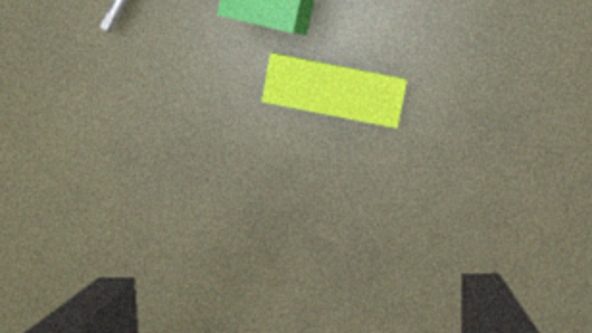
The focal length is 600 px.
Along the camera's viewing axis, the spot at (49, 178) is 15.4 inches out.
The camera depth at the spot at (233, 137) is 14.6 inches.
The spot at (494, 154) appears at a camera distance of 13.8 inches.
The camera sees the spot at (191, 99) at a depth of 14.5 inches.
The distance between the lens and the spot at (41, 266) is 15.8 inches.
The spot at (54, 45) sits 14.7 inches from the camera.
The distance separating the spot at (41, 266) and the spot at (49, 178) is roughly 2.2 inches.
